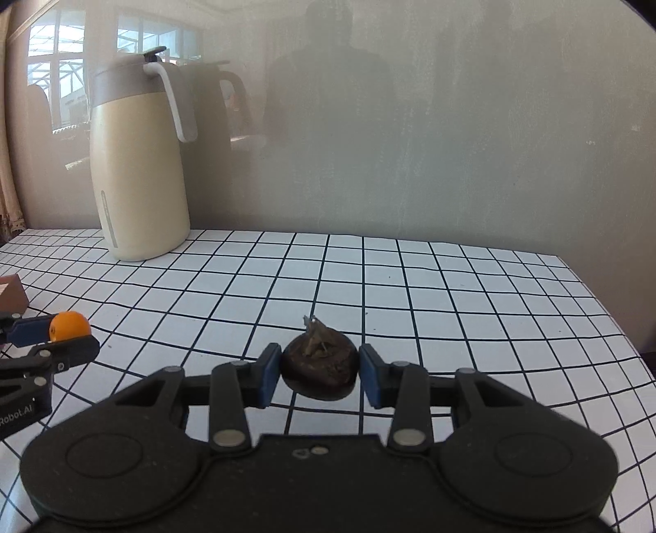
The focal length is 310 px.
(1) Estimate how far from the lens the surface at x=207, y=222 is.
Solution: 47.3 centimetres
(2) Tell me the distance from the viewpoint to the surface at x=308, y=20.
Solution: 29.9 centimetres
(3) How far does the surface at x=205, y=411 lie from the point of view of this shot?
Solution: 17.6 centimetres
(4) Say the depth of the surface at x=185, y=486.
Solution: 4.0 centimetres
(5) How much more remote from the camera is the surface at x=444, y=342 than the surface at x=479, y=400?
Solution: 18.2 centimetres
